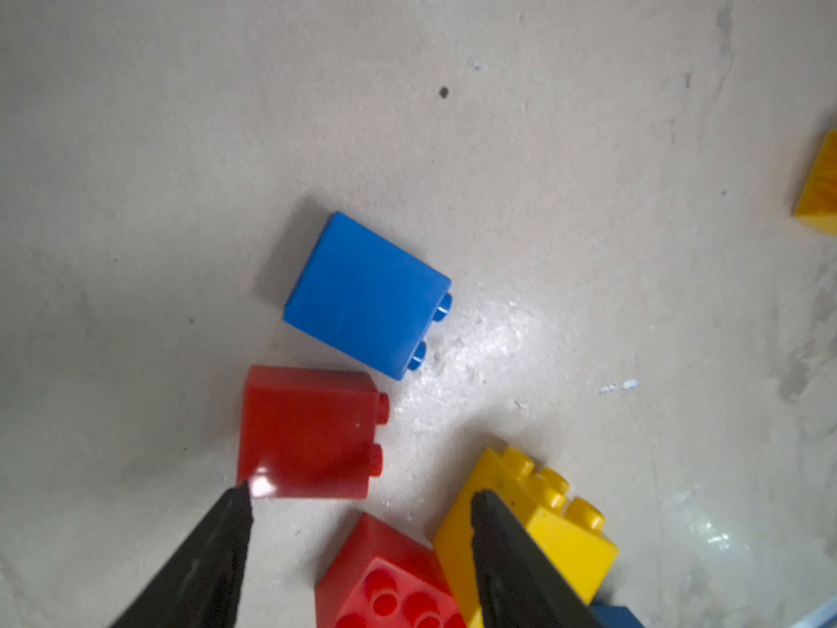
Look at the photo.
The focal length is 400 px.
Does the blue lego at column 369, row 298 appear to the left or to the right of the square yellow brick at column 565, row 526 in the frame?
left
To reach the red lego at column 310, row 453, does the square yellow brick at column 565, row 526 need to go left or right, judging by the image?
left
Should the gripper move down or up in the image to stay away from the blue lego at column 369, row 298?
down
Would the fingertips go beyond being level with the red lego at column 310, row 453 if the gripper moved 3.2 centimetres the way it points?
yes
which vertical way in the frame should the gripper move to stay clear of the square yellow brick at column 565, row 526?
up
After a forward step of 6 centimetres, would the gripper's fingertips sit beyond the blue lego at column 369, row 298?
yes
